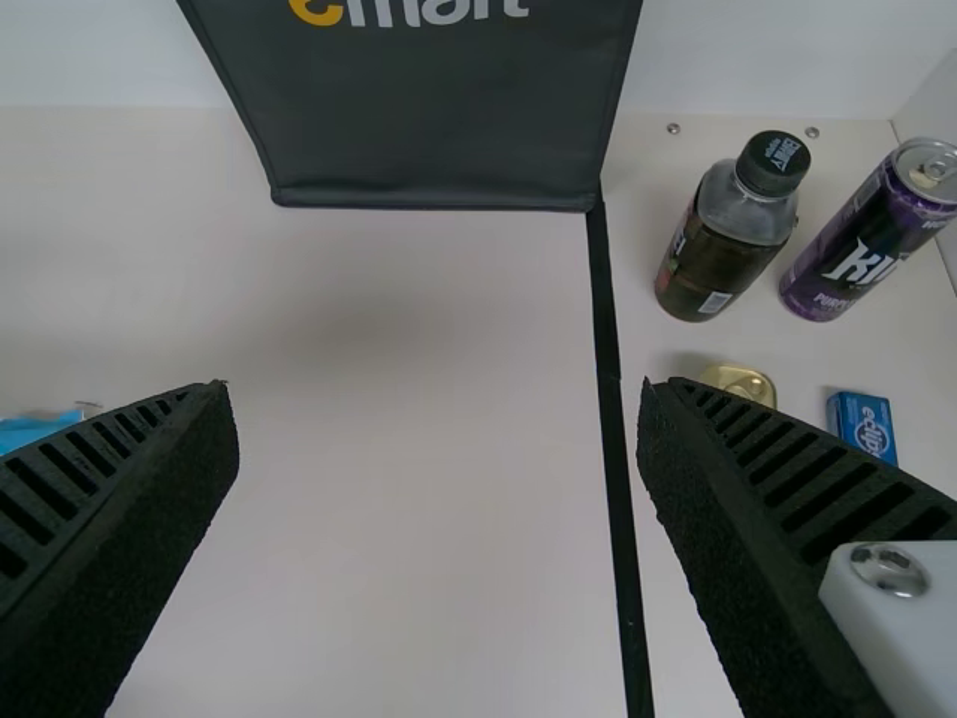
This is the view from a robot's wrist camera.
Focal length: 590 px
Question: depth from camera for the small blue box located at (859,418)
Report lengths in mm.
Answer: 433mm

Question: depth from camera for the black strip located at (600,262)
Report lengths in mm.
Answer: 523mm

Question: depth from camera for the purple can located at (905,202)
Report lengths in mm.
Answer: 366mm

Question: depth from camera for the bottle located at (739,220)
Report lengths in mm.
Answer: 385mm

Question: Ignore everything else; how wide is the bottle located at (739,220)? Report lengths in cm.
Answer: 7cm

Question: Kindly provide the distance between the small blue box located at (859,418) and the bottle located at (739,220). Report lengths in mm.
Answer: 181mm

